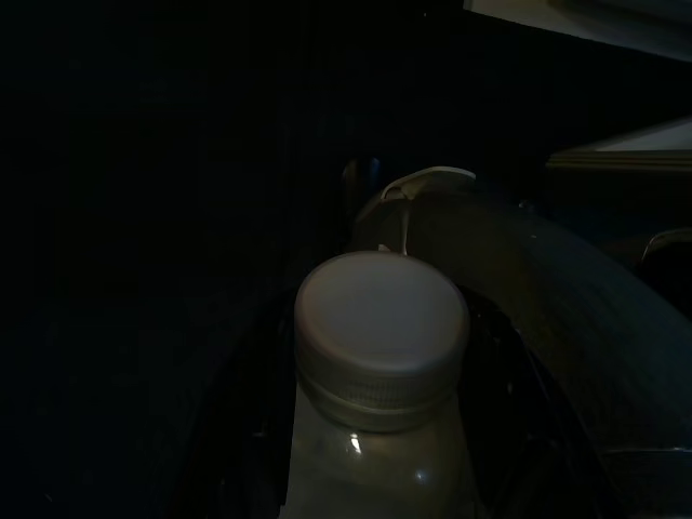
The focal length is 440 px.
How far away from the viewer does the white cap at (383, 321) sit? It's 87 millimeters away.
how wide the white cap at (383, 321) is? I'd say 33 millimeters.
